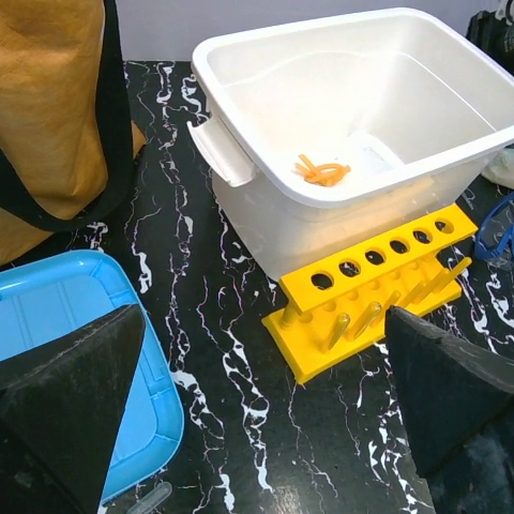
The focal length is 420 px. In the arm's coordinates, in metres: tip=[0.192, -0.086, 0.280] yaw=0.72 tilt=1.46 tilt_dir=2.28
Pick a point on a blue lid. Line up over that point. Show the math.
Blue lid: at (30, 322)
Going straight down, the gripper lands at: (220, 451)
Gap right in the picture ≈ -0.193 m
Gap up in the picture ≈ 0.105 m
Picture right, in the arm's axes = (cos(yaw), sin(yaw)) = (cos(0.72), sin(0.72)) = (0.752, 0.659)
Picture up, in the arm's axes = (-sin(yaw), cos(yaw)) = (-0.659, 0.752)
Move = gap right × picture right + gap up × picture up = -0.193 × (0.752, 0.659) + 0.105 × (-0.659, 0.752) = (-0.214, -0.048) m
Target = tip + move = (0.192, -0.086) + (-0.214, -0.048) = (-0.022, -0.134) m
Distance to move = √((-0.214)² + (-0.048)²) = 0.219 m
Lined up before the move (within 0.02 m)? 0.219 ≥ 0.02, so no
